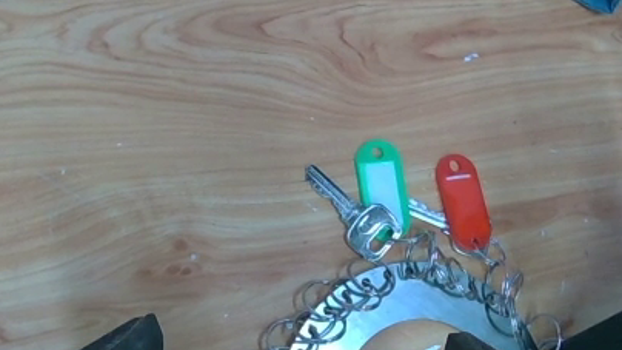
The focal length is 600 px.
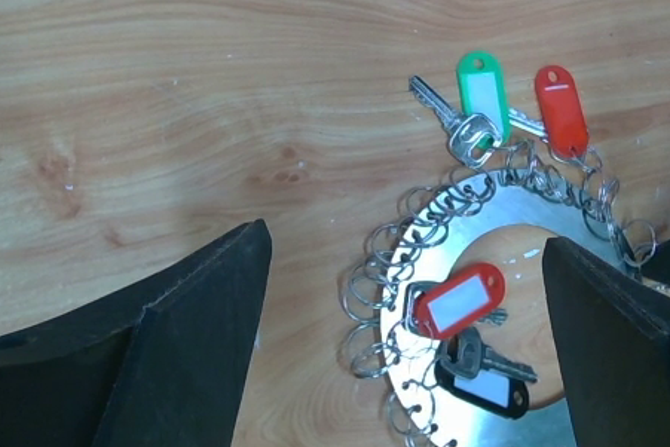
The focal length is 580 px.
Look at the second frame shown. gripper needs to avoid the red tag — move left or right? Left.
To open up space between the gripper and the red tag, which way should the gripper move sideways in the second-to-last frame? Left.
